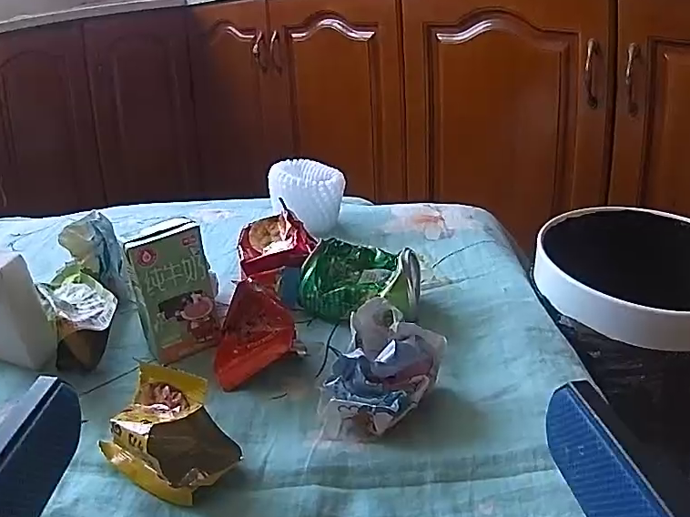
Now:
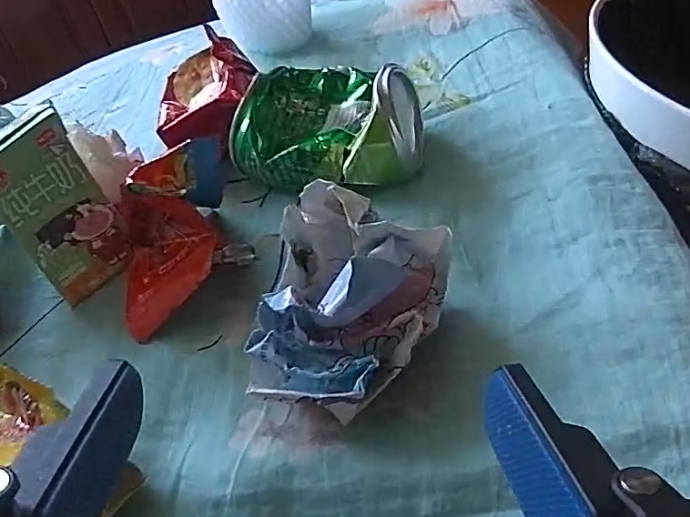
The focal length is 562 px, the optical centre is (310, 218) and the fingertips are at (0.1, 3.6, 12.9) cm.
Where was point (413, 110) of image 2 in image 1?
[416, 281]
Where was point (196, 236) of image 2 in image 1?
[279, 327]
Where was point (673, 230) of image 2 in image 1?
[577, 359]
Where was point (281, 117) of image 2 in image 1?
[332, 270]
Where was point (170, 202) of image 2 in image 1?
[268, 302]
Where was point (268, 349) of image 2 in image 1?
[339, 384]
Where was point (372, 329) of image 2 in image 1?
[401, 381]
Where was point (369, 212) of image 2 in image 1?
[401, 322]
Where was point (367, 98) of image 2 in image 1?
[389, 268]
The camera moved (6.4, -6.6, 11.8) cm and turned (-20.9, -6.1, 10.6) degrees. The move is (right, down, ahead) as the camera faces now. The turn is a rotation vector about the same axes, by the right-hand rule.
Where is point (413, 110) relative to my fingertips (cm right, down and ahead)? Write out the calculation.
Match in image 1: (416, 281)
Lens distortion: small
Without the rotation = (416, 281) rotated by (20.9, 6.1, -10.6) degrees = (475, 44)
Shift in y = 44 - 110 = -66 px
Pixels from centre = 44 - 218 = -174 px
Depth = (focal length × move down - pixels from centre × move ahead) / shift = (562 × (-6.6) - (-174) × 11.8) / (-66) = (-3709.2 - (-2053.2)) / (-66) = -1656 / (-66) = 25.1 cm
Right of the camera ≈ 4.7 cm
Down from the camera ≈ -5.0 cm
From the fingertips = (right, down, depth) - fingertips = (4.7, -5.0, 25.1) - (0.1, 3.6, 12.9) = (4.6, -8.6, 12.2) cm
Between the fingers? no
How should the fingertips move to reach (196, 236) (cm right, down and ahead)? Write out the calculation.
Match in image 1: (279, 327)
Lens distortion: small
Without the rotation = (279, 327) rotated by (20.9, 6.1, -10.6) degrees = (341, 119)
Shift in x = 341 - 196 = 145 px
Pixels from centre = 341 - 310 = 31 px
Depth = (focal length × move right - pixels from centre × move ahead) / shift = (562 × 6.4 - 31 × 11.8) / 145 = (3596.8 - 365.8) / 145 = 3231 / 145 = 22.3 cm
Right of the camera = (x - centre x) × depth / focal length = (196 - 310) × 22.3 / 562 = -4.5 cm
Down from the camera = (y - centre y) × depth / focal length = (236 - 218) × 22.3 / 562 = 0.7 cm
From the fingertips = (right, down, depth) - fingertips = (-4.5, 0.7, 22.3) - (0.1, 3.6, 12.9) = (-4.6, -2.9, 9.4) cm
Between the fingers? no
